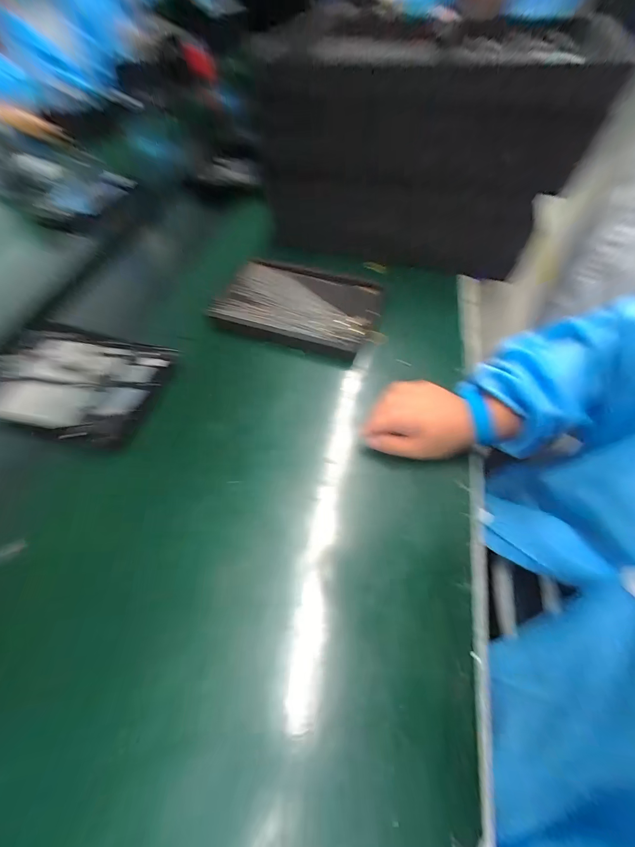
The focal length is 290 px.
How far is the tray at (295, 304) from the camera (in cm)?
44.3
